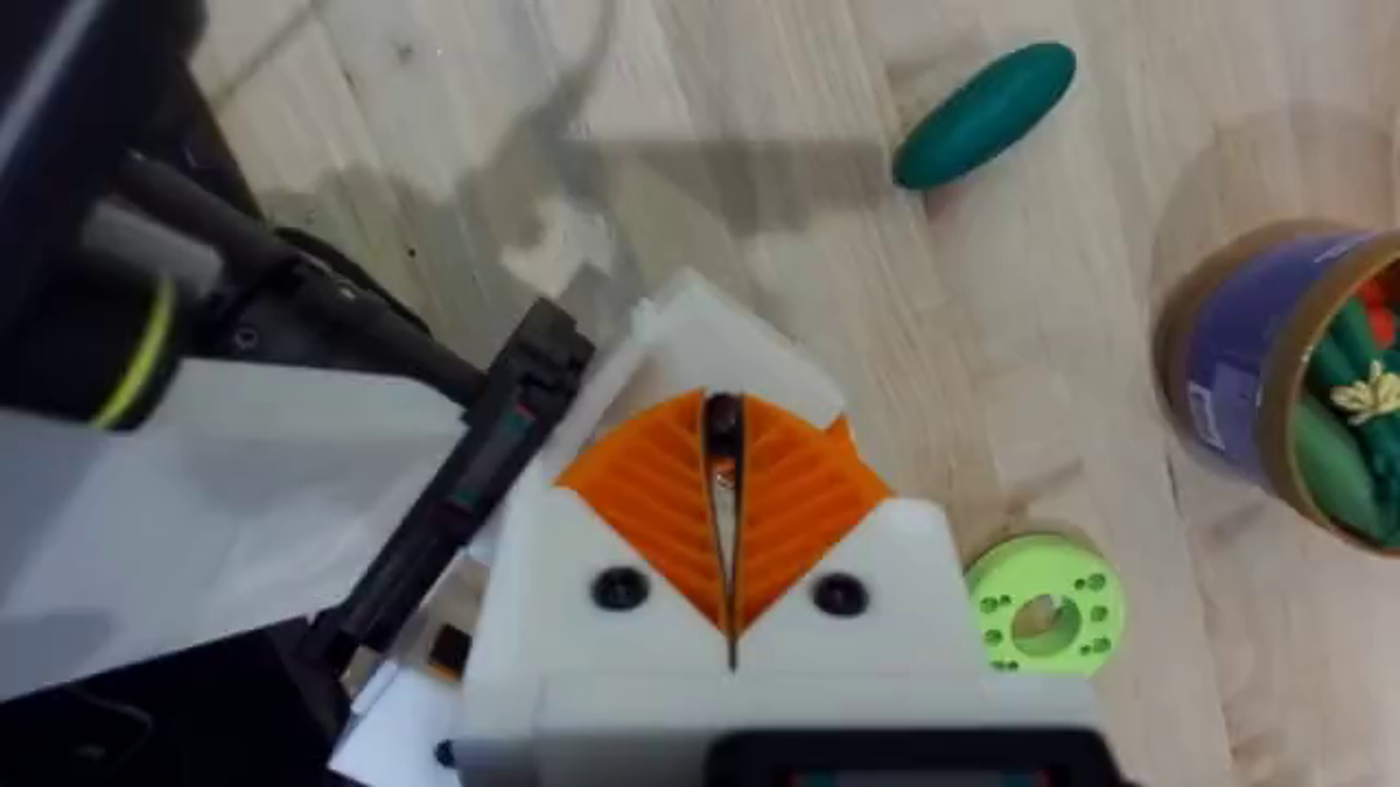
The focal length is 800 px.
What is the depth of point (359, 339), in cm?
19.8
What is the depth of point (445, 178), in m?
0.36
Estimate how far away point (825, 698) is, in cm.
10.5
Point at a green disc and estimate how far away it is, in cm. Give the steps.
Pixel: (998, 106)
Opposite edges: (902, 185), (1068, 49)
Span in the image = √((1068 - 902)² + (185 - 49)²) = 215 px
Actual span ≈ 9.0 cm
Distance from the camera = focal length × actual span / span in the image = 800 × 9.0 / 215 = 33.5 cm
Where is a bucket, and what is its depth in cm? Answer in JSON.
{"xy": [1256, 302], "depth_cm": 34.5}
